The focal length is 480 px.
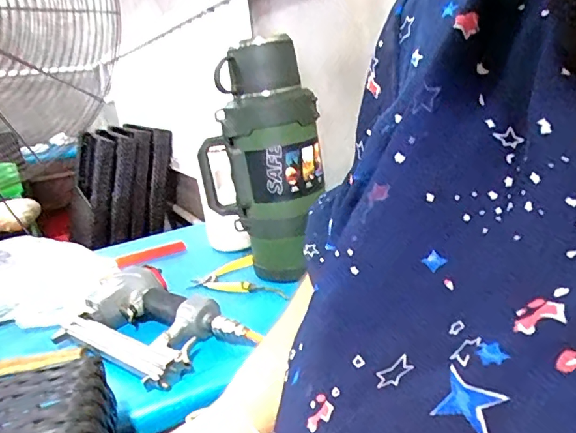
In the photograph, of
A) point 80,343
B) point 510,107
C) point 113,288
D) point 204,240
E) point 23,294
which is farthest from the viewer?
point 204,240

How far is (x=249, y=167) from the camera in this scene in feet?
2.383

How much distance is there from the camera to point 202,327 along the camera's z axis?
607 millimetres

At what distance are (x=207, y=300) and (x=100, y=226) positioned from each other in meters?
1.373

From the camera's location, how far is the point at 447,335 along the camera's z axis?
160 mm

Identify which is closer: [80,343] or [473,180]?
[473,180]

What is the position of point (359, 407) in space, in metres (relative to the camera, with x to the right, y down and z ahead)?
(0.025, 0.066, 0.163)

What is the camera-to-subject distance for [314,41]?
978mm

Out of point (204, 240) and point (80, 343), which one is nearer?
point (80, 343)

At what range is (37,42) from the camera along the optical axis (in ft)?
3.268

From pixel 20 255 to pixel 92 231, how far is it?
112.9cm

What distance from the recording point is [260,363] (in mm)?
313

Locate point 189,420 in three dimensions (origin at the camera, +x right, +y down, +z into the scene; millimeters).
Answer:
(-57, 119, 276)

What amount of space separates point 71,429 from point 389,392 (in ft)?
0.908

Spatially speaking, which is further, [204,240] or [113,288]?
[204,240]

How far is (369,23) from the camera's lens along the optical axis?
0.815 m

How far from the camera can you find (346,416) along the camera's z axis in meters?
0.166

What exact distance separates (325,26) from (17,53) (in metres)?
0.638

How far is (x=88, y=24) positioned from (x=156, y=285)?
2.328 ft

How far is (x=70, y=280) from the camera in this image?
834mm

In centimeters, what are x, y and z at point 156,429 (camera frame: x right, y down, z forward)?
(-14.1, 22.8, 50.9)

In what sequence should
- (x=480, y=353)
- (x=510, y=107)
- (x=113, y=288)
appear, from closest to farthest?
(x=480, y=353) < (x=510, y=107) < (x=113, y=288)

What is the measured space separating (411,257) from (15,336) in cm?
71.0
